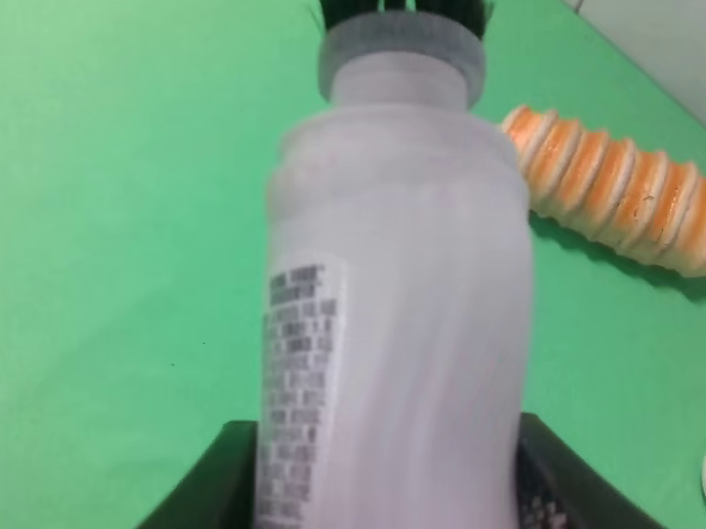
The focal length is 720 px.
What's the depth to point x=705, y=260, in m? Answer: approximately 0.349 meters
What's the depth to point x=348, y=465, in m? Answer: approximately 0.088 meters
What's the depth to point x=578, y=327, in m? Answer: approximately 0.349 meters
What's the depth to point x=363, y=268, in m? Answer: approximately 0.093 meters
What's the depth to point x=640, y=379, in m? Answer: approximately 0.341 meters
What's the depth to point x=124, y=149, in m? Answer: approximately 0.358 meters
